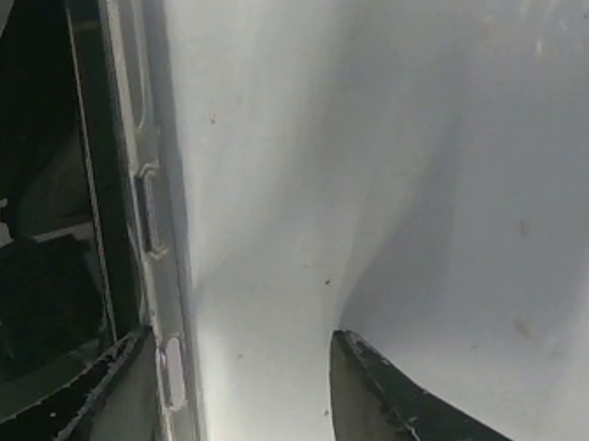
the phone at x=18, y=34 offset from gripper (L/R) ... 4.5 centimetres left
forward reach from fingertips to the phone ... 4.3 centimetres
